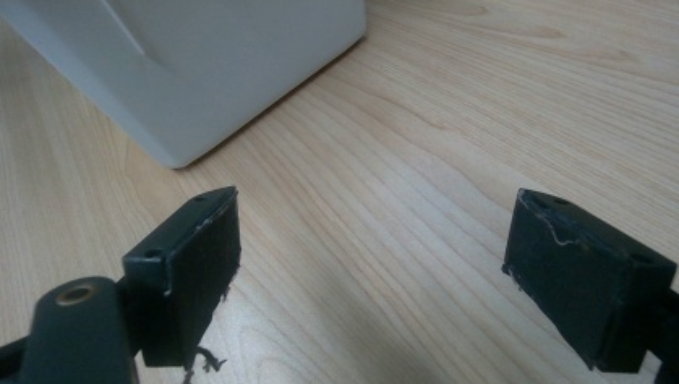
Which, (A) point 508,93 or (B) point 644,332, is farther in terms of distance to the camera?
(A) point 508,93

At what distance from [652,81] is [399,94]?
119 millimetres

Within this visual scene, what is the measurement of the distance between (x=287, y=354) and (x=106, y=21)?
0.466 feet

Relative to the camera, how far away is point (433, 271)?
138 mm

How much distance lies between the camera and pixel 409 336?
0.126 m

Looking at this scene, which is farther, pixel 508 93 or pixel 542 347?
pixel 508 93

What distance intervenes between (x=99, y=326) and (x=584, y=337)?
8.9 centimetres

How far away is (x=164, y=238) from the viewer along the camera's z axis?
0.070 m

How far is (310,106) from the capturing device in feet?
0.680

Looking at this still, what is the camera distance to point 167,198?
0.617 feet

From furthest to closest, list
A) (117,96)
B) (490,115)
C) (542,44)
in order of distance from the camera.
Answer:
(542,44) > (490,115) > (117,96)

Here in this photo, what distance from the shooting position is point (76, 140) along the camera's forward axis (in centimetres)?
23.4

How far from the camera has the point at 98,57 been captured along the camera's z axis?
0.135 metres

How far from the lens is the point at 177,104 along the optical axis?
0.167 metres

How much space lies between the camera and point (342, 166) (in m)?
0.177

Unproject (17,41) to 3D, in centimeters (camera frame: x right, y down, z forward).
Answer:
(-32.5, -15.2, 35.1)

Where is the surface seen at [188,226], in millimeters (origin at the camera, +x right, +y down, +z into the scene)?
(-32, 7, 75)

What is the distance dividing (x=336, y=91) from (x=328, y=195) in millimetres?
74

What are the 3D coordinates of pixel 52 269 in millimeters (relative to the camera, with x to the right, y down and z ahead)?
(-145, 39, 175)

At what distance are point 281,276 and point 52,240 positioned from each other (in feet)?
0.442

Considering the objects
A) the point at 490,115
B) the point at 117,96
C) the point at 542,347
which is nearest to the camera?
the point at 542,347

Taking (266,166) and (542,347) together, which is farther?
(266,166)

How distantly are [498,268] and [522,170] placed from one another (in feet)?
0.159
